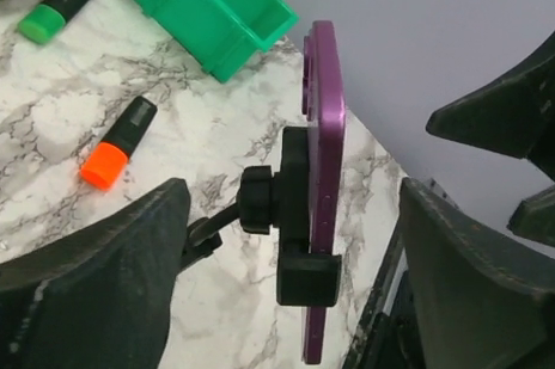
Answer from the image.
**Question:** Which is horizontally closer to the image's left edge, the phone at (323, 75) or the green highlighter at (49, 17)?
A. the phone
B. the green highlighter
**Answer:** B

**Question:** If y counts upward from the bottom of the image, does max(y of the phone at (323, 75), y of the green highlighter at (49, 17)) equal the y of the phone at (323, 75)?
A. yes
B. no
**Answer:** B

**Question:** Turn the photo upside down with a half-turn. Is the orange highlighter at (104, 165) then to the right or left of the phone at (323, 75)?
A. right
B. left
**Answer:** A

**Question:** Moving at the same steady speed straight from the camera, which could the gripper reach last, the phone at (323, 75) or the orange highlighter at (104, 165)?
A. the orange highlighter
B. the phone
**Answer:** A

